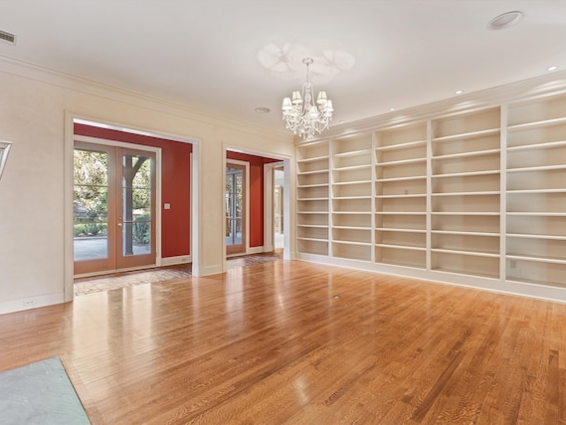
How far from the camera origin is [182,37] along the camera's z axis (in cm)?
294

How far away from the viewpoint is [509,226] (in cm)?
427

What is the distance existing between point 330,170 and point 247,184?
2.53 m

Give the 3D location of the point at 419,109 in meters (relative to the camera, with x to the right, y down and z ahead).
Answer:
(2.28, -1.72, 4.93)

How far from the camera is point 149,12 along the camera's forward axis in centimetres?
257

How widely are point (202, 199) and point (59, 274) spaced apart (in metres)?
2.26

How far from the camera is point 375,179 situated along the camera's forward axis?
18.4 feet

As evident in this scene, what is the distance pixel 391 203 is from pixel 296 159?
244 centimetres

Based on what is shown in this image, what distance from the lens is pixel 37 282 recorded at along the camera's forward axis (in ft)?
12.0

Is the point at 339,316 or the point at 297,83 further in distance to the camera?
the point at 297,83

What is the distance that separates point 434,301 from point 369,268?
6.23 feet

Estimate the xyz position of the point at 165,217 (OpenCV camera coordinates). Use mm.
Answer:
(-2465, 104, 6339)

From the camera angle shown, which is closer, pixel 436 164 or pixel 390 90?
pixel 390 90

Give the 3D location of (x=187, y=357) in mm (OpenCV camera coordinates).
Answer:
(-761, 1160, 2402)

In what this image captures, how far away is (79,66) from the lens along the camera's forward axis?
356cm

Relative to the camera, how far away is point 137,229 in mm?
5998

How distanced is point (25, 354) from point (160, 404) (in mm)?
1499

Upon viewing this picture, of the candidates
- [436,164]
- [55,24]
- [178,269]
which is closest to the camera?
[55,24]

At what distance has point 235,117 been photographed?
18.1 feet

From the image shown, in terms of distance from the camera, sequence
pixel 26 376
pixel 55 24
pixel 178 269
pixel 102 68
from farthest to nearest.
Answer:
1. pixel 178 269
2. pixel 102 68
3. pixel 55 24
4. pixel 26 376

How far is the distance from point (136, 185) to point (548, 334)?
6.48m

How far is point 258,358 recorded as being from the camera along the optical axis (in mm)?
2363

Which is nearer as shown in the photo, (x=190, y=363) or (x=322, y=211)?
(x=190, y=363)
